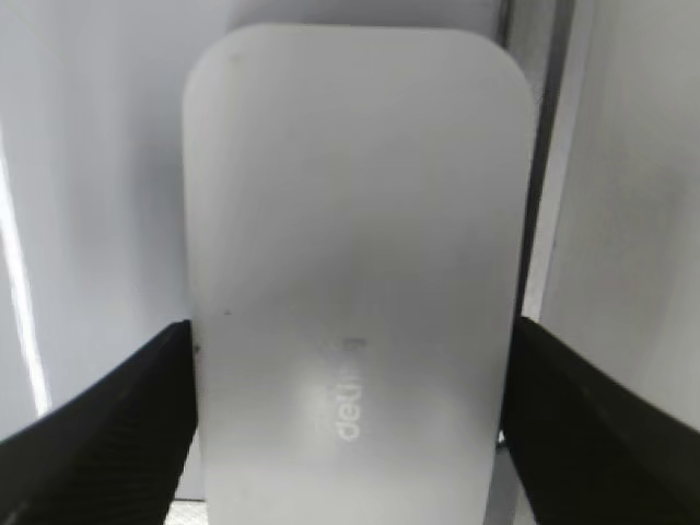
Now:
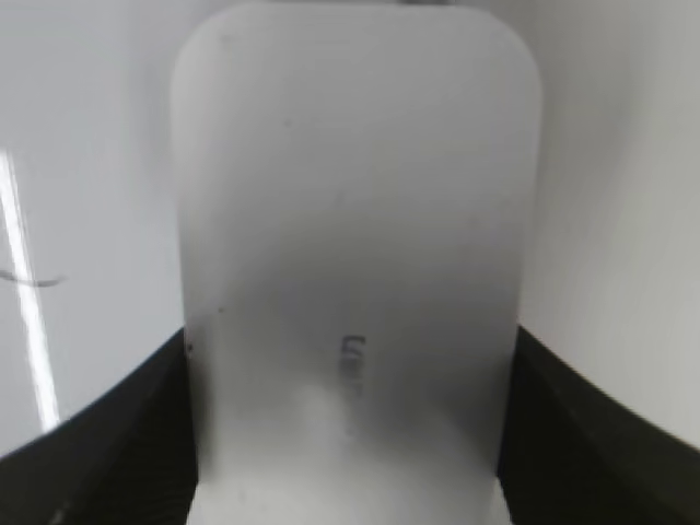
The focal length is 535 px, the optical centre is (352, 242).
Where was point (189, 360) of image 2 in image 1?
on the gripper
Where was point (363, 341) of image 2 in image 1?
moved
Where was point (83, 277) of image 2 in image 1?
out of view
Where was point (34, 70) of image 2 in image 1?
out of view
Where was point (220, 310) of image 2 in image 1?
moved
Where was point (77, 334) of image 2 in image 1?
out of view
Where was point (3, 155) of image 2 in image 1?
out of view
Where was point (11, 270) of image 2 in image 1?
out of view
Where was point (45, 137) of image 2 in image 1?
out of view
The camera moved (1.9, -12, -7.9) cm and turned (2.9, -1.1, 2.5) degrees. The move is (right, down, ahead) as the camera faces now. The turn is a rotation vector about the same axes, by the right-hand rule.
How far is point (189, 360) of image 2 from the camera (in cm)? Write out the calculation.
Match in image 1: it moves with the camera, so can't triangulate
Estimated depth ≈ 10.0 cm
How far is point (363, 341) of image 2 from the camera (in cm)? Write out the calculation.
Match in image 1: it moved, so can't triangulate
Estimated depth ≈ 9.7 cm
